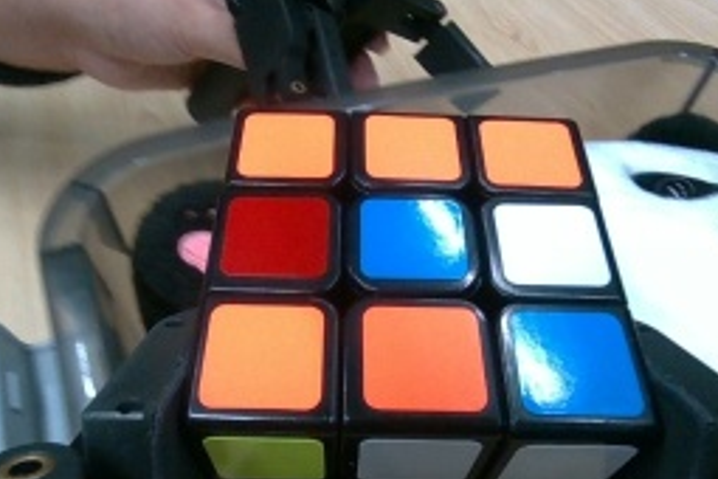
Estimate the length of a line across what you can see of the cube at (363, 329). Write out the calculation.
True size ≈ 5.3 cm
Endpoints: (201, 329), (632, 329)
Size in pixels = 632 - 201 = 431 px
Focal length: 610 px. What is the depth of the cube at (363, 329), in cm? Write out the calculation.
Depth = focal length · true size / size in pixels = 610 · 5.3 / 431 = 7.5 cm
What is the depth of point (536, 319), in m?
0.08
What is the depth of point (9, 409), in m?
0.14
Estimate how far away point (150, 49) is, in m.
0.26
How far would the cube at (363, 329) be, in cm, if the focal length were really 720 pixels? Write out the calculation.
Depth = focal length · true size / size in pixels = 720 · 5.3 / 431 = 8.9 cm
